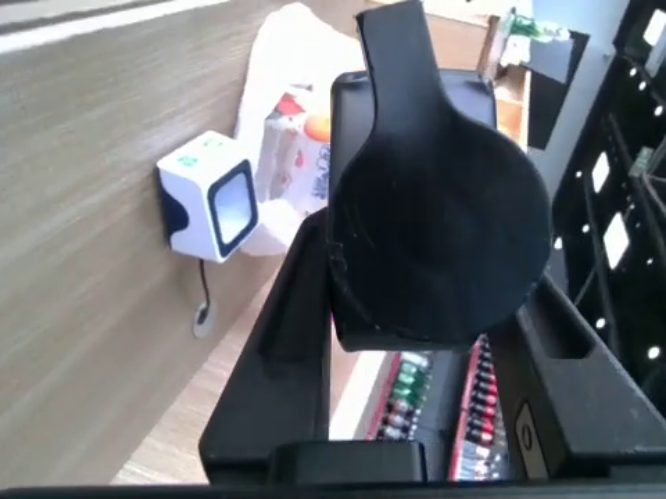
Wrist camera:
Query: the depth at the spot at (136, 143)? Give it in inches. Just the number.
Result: 15.2
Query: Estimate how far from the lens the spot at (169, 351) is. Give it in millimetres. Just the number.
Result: 558
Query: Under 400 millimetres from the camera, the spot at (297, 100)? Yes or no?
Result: no
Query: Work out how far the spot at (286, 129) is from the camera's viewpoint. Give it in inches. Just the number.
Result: 22.8
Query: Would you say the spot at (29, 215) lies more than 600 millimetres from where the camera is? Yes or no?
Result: no
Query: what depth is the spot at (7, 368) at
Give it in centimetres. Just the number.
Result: 33.5
